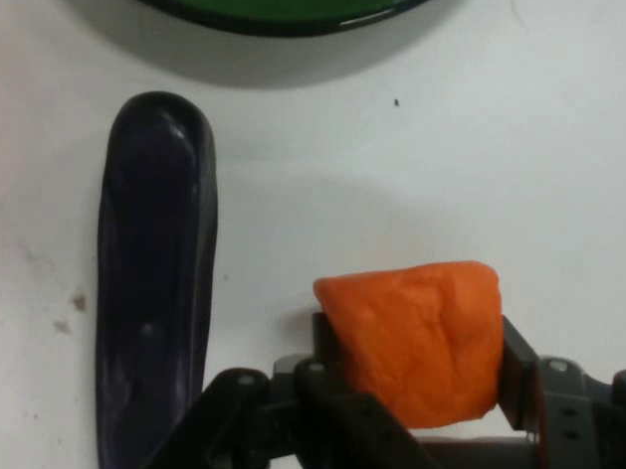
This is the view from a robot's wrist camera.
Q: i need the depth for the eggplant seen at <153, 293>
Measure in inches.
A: Approximately 8.4 inches.
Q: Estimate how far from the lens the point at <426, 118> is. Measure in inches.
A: Approximately 10.2 inches.
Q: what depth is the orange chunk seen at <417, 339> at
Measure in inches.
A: Approximately 5.9 inches.
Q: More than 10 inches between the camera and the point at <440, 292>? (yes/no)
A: No.
